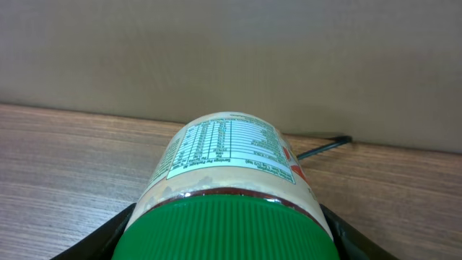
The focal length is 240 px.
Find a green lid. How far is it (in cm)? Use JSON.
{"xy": [211, 227], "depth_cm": 5.5}
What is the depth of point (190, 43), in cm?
18.0
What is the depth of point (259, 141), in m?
0.088
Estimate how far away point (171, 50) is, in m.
0.191
